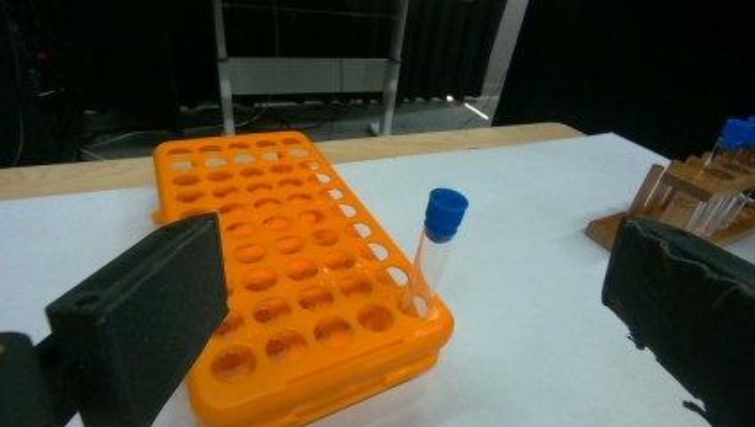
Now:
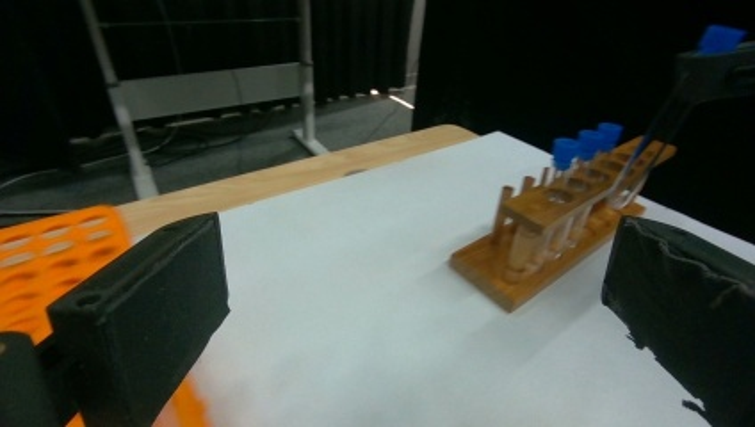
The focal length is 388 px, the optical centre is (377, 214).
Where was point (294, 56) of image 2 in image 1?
[384, 52]
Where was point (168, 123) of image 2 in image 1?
[257, 103]
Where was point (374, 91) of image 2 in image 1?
[450, 97]
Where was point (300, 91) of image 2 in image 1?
[384, 87]
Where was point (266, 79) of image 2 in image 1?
[355, 71]
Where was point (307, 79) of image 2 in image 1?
[393, 75]
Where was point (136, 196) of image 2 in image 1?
hidden
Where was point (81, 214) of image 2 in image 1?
[280, 135]
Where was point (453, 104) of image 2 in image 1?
[537, 115]
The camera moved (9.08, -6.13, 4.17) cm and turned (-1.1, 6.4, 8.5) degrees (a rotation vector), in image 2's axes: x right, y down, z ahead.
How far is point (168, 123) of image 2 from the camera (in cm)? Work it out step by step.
In image 1: (257, 103)
Lens distortion: small
Without the rotation = (257, 103) rotated by (1.1, -6.4, -8.5) degrees = (190, 113)
Shift in x = 190 − 168 = 22 px
Pixels from centre = 190 − 377 = -187 px
Depth = (focal length × move right − pixels from centre × move ahead) ÷ shift = (388 × 9.08 − (-187) × 4.17) ÷ 22 = (3523.04 − (-779.79)) ÷ 22 = 4302.83 ÷ 22 = 195.6 cm
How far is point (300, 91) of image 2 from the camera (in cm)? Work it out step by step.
In image 1: (384, 87)
Lens distortion: small
Without the rotation = (384, 87) rotated by (1.1, -6.4, -8.5) degrees = (321, 81)
Shift in x = 321 − 300 = 21 px
Pixels from centre = 321 − 377 = -56 px
Depth = (focal length × move right − pixels from centre × move ahead) ÷ shift = (388 × 9.08 − (-56) × 4.17) ÷ 21 = (3523.04 − (-233.52)) ÷ 21 = 3756.56 ÷ 21 = 178.9 cm
